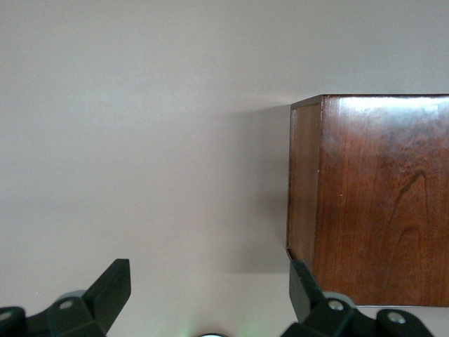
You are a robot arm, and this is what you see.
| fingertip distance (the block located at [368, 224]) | 35.2 centimetres |
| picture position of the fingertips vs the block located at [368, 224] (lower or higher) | lower |
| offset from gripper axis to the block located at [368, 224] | right by 23.3 centimetres, down by 4.4 centimetres |
